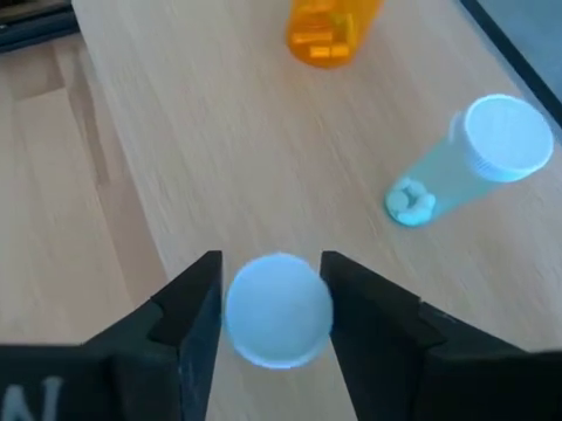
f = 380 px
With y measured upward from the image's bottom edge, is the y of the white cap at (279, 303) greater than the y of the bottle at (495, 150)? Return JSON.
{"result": "no"}

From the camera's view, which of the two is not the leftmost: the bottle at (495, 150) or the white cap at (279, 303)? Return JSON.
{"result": "the bottle"}

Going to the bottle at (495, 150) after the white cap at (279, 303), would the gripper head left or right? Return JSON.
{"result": "right"}

